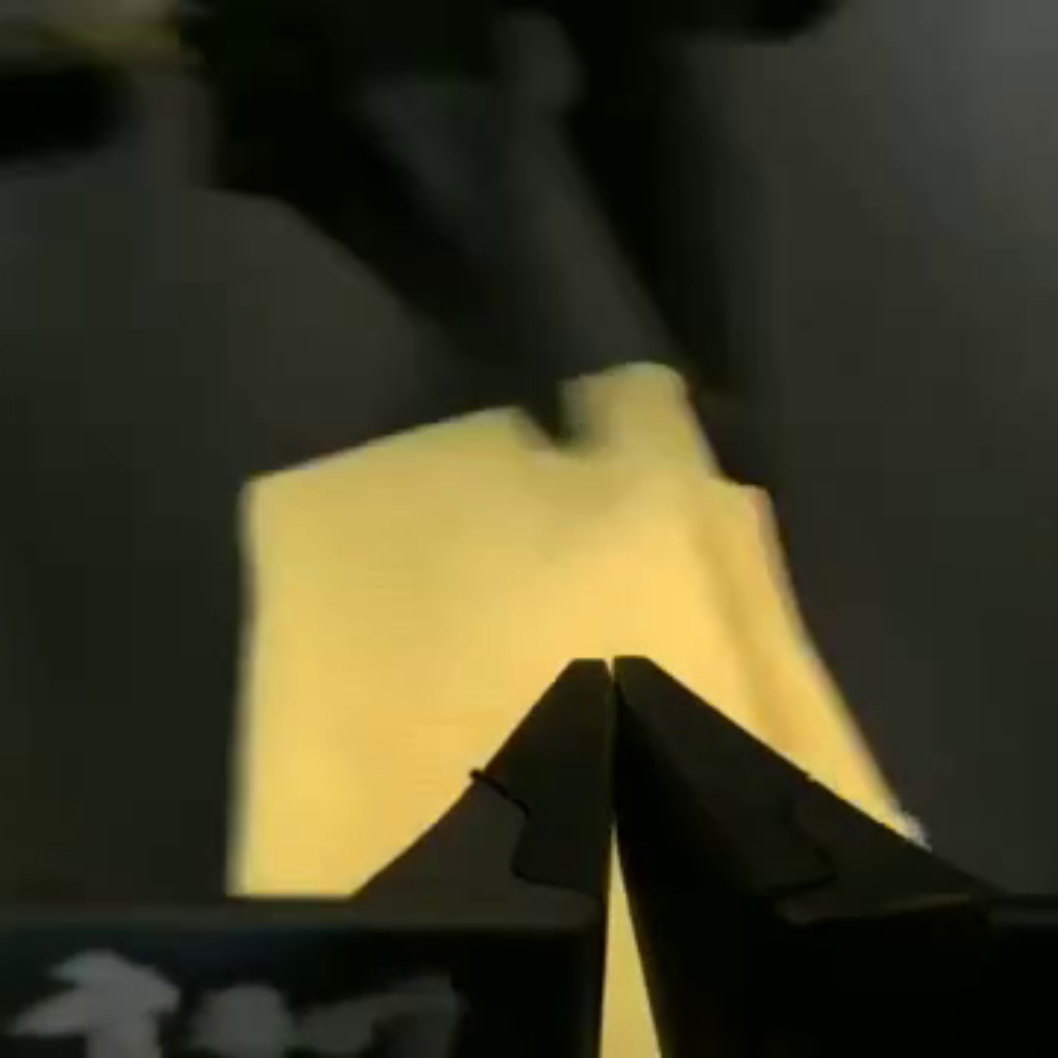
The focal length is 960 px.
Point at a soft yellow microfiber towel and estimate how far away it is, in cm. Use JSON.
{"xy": [471, 556], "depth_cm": 19.8}
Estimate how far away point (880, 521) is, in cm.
20.8
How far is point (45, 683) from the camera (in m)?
0.196
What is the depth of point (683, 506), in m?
0.199
